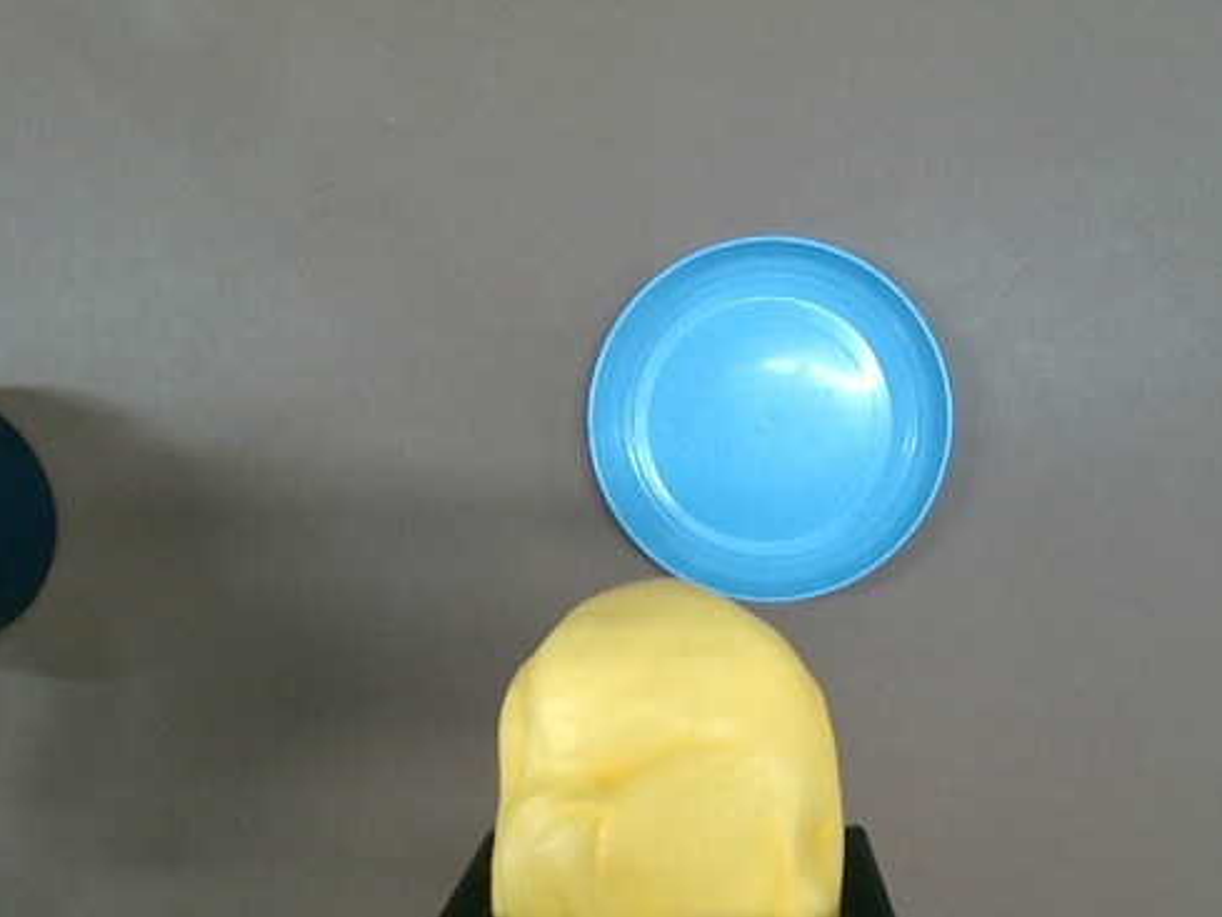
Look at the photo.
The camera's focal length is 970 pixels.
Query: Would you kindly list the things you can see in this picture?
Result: Blue plate, yellow lumpy object, dark gripper jaws, partial dark blue object
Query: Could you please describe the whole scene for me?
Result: A light blue round plate rests on a plain grey-brown surface. A smooth, lumpy yellow object is at the bottom of the view, between the dark jaws of a gripper. Part of a dark blue, rounded object shows at the left edge, with shadows across the surface nearby.
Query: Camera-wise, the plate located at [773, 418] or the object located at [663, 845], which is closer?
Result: the object located at [663, 845]
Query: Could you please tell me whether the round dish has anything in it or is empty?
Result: It is empty.
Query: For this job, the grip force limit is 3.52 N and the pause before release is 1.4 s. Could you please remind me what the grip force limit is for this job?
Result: The grip force limit is 3.52 N.
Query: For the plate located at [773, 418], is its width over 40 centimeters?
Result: no
